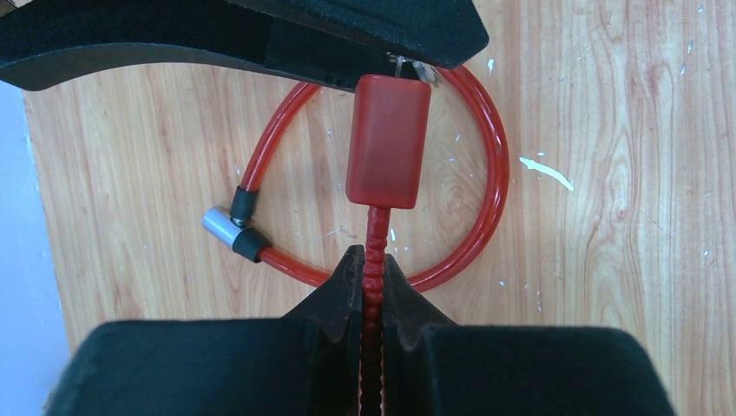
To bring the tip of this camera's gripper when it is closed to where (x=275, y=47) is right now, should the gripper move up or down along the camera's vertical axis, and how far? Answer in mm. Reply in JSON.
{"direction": "up", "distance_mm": 66}

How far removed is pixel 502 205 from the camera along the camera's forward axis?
8.72 inches

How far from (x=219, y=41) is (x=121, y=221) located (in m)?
0.390

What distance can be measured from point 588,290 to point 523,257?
0.039 m

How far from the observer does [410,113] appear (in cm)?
8.8

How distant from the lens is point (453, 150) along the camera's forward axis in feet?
0.780

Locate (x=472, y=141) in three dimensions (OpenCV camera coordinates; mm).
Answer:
(61, -44, 232)

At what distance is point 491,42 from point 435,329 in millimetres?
225

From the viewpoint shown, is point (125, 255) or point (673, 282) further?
point (125, 255)

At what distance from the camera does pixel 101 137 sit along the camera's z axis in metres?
0.404

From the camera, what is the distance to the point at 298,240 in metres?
0.303

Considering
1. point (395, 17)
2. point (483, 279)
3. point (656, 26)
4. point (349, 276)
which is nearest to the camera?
point (395, 17)

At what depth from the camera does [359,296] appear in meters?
0.097

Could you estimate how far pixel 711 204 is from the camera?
185 mm

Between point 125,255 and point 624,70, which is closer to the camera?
point 624,70

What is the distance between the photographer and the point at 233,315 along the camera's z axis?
1.141ft

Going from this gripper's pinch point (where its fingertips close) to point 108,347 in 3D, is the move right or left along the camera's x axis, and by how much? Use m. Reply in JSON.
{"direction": "left", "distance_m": 0.022}

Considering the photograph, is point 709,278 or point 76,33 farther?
point 709,278

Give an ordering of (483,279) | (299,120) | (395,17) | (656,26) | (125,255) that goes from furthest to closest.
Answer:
(125,255), (299,120), (483,279), (656,26), (395,17)

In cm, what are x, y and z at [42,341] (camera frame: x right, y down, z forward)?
(-42.7, 16.6, 47.7)

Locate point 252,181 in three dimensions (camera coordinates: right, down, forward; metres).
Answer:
(-0.098, -0.024, 0.300)

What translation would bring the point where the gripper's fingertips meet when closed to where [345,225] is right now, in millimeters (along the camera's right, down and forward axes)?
(-21, -8, 132)

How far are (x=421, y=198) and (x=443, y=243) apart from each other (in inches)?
1.32

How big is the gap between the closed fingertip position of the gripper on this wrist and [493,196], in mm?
105

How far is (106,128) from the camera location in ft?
1.305

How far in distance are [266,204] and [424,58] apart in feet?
0.824
